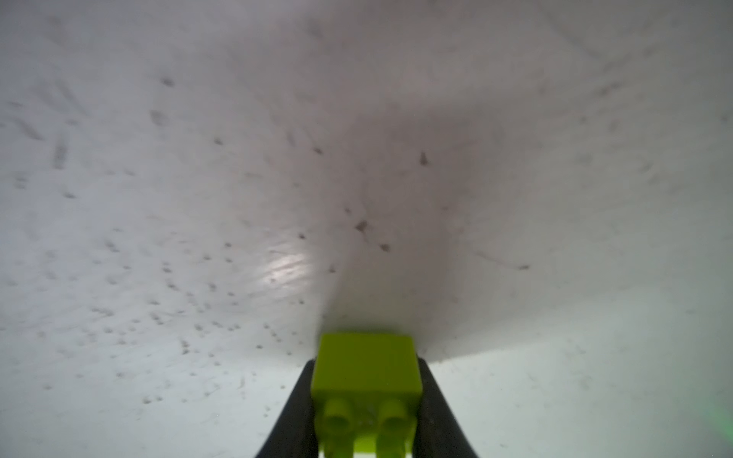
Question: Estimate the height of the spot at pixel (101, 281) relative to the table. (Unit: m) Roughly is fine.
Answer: 0.00

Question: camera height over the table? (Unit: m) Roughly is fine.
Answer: 0.07

